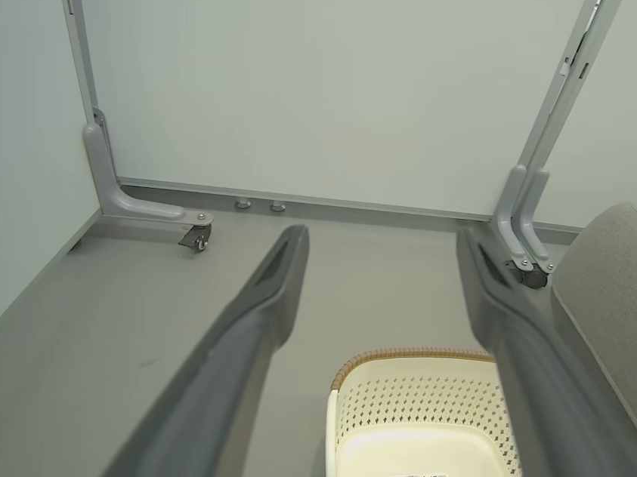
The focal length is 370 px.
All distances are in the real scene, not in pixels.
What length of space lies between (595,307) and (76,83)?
94.2cm

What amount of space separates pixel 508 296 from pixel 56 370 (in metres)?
0.706

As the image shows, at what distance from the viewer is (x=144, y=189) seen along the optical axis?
923mm

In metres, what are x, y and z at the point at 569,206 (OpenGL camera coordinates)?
(0.680, 0.086, -0.913)

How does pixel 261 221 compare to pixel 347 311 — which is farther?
pixel 261 221

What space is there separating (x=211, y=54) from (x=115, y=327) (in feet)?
1.727

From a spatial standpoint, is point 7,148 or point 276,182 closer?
point 7,148

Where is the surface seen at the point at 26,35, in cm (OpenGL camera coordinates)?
(-39.4, 27.6, -52.2)

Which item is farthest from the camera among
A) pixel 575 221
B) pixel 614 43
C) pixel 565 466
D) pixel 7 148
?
pixel 575 221

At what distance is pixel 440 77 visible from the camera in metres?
0.736

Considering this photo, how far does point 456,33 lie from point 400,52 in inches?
4.58

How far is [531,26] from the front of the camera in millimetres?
669

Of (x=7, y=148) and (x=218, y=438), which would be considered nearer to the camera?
(x=218, y=438)

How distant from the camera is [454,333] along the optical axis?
713 millimetres

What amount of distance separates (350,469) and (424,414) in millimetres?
130

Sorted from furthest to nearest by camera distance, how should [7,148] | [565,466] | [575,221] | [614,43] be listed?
[575,221] → [614,43] → [7,148] → [565,466]

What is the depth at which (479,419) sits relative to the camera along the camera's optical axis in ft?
1.775

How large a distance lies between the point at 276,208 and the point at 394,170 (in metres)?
0.318

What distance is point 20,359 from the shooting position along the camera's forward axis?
61.6 cm

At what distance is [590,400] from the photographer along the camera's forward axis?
5.7cm

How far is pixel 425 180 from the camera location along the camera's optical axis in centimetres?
88.3

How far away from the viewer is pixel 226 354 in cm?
7.3

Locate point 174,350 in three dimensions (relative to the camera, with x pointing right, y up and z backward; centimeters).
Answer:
(-23.2, -18.1, -64.6)
